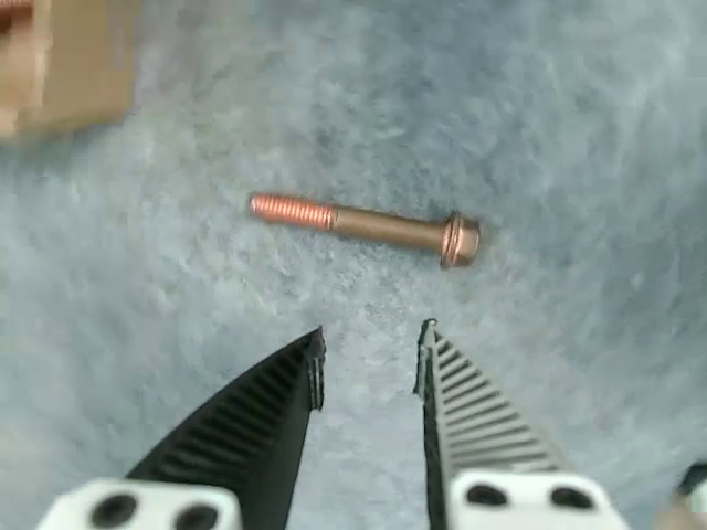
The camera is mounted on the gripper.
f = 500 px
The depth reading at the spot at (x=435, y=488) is 0.09 m.
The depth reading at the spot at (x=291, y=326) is 0.19 m.
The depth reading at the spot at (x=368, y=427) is 0.21 m.
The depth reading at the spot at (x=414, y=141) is 0.16 m.
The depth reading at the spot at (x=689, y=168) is 0.16 m.
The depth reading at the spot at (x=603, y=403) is 0.20 m.
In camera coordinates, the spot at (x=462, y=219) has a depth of 0.17 m.
